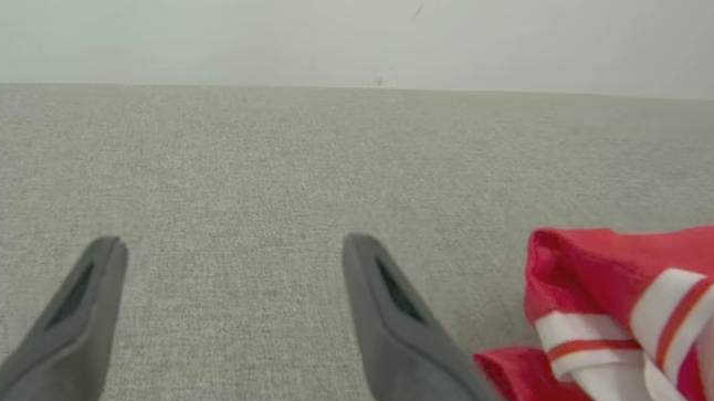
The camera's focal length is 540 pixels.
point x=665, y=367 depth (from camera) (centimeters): 18.1
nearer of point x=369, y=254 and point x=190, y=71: point x=369, y=254
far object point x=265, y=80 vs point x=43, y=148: point x=265, y=80
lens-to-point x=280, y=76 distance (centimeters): 71.0
